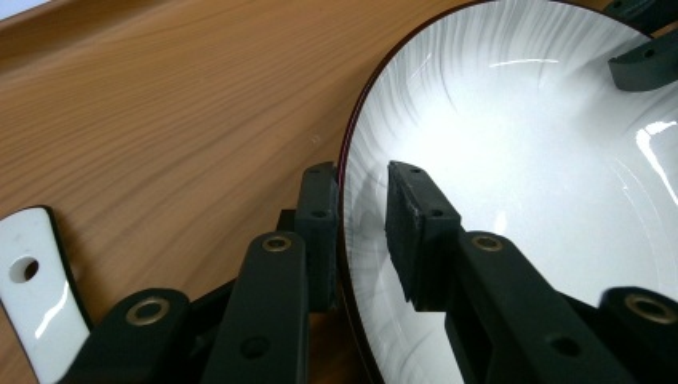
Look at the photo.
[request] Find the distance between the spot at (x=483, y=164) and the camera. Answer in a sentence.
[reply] The spot at (x=483, y=164) is at a depth of 129 mm.
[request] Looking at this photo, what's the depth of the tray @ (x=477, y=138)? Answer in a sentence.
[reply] The distance between the camera and the tray @ (x=477, y=138) comes out to 132 mm.
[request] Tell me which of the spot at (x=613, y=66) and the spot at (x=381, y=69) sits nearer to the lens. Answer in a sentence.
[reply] From the camera's viewpoint, the closer of the spot at (x=613, y=66) and the spot at (x=381, y=69) is the spot at (x=381, y=69).
